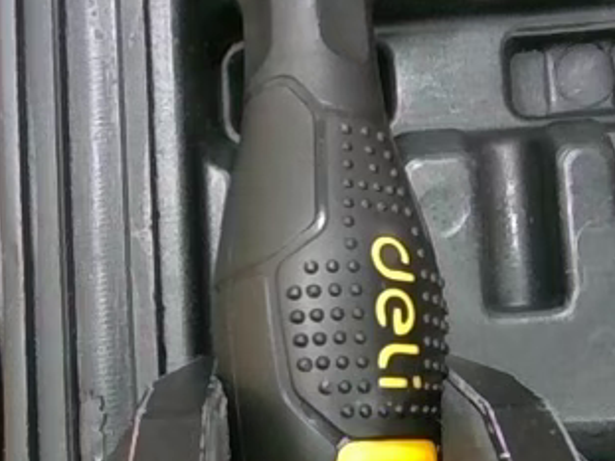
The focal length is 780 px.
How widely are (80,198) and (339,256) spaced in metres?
0.042

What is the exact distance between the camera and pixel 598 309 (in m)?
0.106

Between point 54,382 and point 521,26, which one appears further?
point 521,26

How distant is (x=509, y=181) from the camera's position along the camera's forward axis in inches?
4.40

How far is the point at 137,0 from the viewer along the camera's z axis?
10.9 centimetres

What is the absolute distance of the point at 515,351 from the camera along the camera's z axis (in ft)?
0.347

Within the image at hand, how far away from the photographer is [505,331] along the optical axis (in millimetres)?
106

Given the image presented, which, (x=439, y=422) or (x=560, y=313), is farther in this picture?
(x=560, y=313)

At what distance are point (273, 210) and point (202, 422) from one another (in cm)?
2.5

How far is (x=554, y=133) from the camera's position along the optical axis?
4.44 inches

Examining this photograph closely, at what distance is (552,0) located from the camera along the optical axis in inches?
4.85

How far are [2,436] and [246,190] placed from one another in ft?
0.165

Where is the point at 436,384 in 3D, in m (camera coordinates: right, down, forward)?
(0.014, 0.016, 0.081)

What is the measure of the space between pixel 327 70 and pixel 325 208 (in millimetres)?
17

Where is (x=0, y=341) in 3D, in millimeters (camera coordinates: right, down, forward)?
(-41, 15, 102)

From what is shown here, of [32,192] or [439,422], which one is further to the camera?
[32,192]

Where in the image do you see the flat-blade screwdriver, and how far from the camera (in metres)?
(311,246), 0.081 metres

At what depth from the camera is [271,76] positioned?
0.295ft
